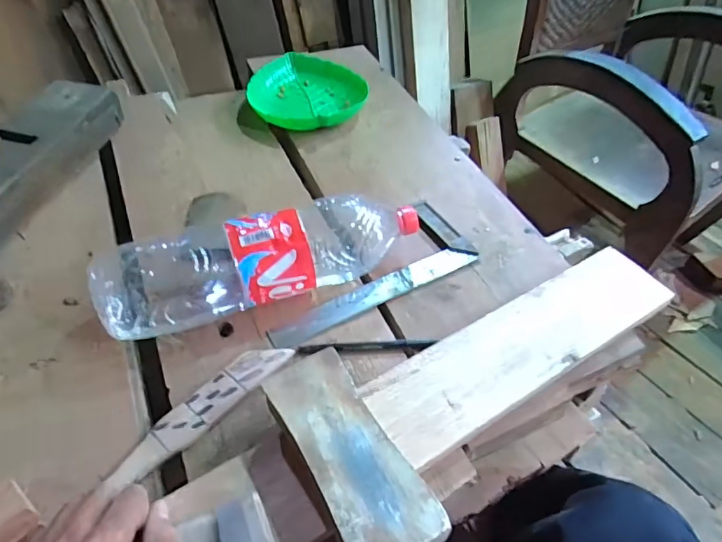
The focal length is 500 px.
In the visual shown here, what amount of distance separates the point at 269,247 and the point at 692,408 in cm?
120.6

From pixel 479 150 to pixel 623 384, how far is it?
2.194ft

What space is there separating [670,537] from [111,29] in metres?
0.948

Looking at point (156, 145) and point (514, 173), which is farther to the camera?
point (514, 173)

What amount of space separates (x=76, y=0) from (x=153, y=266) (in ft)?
1.664

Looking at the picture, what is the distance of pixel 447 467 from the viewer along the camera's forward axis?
0.407 m

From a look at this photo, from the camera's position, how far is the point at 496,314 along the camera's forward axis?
1.599 feet

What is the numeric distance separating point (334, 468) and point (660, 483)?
3.418 ft

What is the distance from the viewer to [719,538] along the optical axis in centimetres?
97.2

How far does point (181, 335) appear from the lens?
1.607 feet

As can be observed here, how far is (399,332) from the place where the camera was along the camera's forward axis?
1.624ft

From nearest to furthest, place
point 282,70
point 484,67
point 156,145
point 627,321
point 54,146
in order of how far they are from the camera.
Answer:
point 627,321
point 54,146
point 156,145
point 282,70
point 484,67

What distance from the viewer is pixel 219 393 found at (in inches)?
17.38

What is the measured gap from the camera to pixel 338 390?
38.6cm

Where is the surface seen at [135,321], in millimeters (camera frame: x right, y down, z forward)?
(-214, 48, 482)

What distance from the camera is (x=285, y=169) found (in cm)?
67.7

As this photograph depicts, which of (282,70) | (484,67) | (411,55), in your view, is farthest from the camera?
(484,67)

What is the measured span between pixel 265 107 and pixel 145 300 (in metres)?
0.361

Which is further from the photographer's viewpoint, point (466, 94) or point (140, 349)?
point (466, 94)

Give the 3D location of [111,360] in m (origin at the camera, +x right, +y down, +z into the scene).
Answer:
(-0.231, 0.083, 0.471)

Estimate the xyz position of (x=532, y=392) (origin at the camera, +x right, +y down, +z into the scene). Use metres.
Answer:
(0.149, 0.105, 0.423)

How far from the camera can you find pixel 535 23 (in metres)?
1.149

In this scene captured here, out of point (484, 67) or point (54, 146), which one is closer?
point (54, 146)
